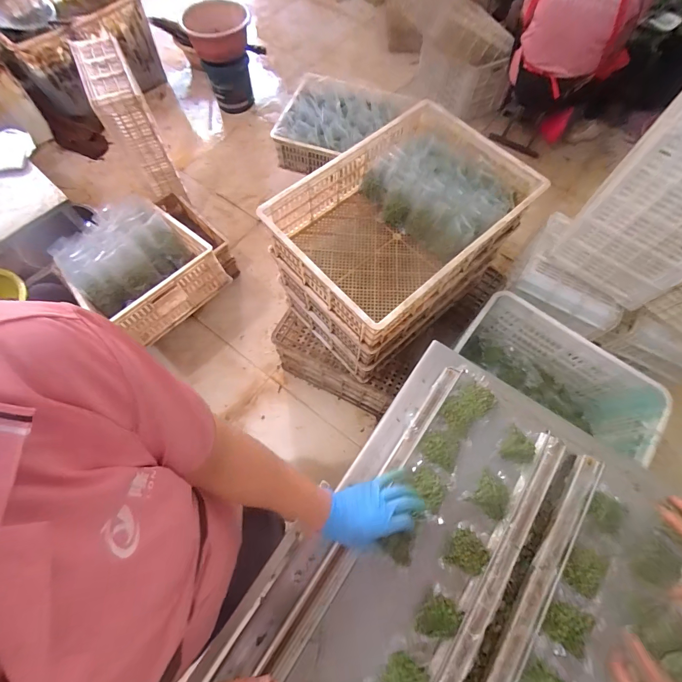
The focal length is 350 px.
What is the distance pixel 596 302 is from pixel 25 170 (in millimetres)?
2356

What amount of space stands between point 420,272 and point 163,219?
3.716ft

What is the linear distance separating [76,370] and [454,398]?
616mm

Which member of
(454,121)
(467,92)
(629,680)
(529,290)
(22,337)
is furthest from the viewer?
(467,92)

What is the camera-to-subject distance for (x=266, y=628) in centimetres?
56.6

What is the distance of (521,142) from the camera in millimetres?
2195

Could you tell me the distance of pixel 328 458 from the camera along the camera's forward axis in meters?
1.427

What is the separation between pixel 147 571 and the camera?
0.267 meters

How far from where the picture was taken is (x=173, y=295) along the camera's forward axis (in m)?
1.257

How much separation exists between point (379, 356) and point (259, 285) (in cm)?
102.0

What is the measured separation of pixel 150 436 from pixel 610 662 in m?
0.724

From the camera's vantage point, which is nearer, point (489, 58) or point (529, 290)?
point (529, 290)

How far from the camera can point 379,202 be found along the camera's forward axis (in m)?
1.070

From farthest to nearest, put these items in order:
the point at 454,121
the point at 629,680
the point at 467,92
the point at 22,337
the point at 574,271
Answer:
1. the point at 467,92
2. the point at 574,271
3. the point at 454,121
4. the point at 629,680
5. the point at 22,337

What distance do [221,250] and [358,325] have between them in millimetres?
1062

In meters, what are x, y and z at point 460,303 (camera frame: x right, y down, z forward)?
(0.468, -0.148, 1.355)

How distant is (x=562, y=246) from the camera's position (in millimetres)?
1125

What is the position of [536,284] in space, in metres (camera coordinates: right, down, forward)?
(0.701, -0.202, 1.235)

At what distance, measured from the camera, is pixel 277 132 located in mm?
1507

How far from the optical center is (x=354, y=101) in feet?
5.012

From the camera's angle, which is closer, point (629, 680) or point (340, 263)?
point (629, 680)

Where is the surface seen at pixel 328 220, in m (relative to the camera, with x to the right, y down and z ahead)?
(-0.040, -0.386, 1.103)

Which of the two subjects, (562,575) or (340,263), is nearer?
(562,575)
